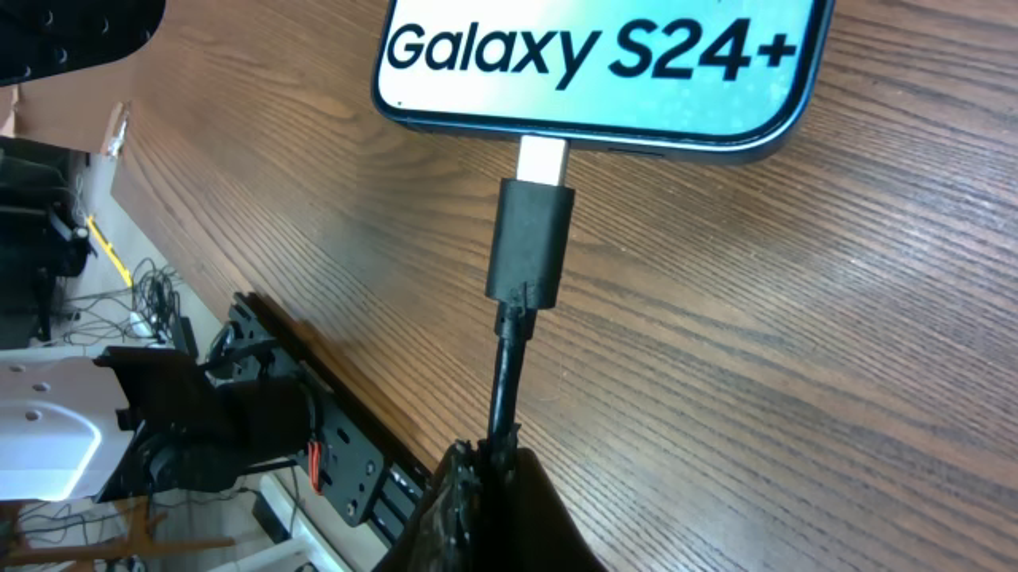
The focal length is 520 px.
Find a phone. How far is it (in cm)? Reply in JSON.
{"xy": [670, 78], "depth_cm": 7.8}
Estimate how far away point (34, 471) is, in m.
0.26
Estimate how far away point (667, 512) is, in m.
0.28
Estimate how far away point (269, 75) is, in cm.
50.7
